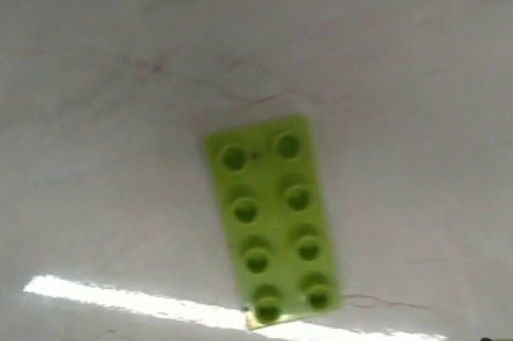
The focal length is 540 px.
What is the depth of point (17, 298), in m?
0.167
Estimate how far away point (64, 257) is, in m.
0.167
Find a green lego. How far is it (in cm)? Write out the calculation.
Pixel: (264, 171)
Opposite edges: (254, 125), (295, 318)
Apparent span = √((295 − 254)² + (318 − 125)²) = 197 px
Real span ≈ 6.2 cm
Distance from the camera = focal length × real span / apparent span = 540 × 6.2 / 197 = 17.0 cm
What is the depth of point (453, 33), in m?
0.172
